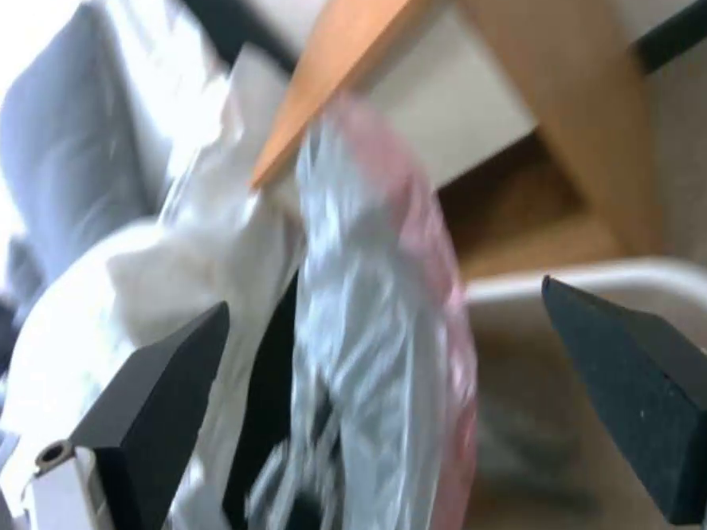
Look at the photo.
Tell me whether pixel 174,162 is closer to the camera than pixel 705,194.
No
What is the Euclidean distance between pixel 204,446 and pixel 142,249? Give it in millimetres.
Best guess: 213 millimeters.
hey which is further back, pixel 218,223 or pixel 587,127
Farther: pixel 218,223
Estimate the distance that separates pixel 174,162 and pixel 440,154. Give it in millimetres.
The distance is about 505 millimeters.
whether pixel 440,154 is farther from the viewer than pixel 204,446
No
Taking 200 millimeters as the threshold, is pixel 142,249 beyond it from the camera?
Yes
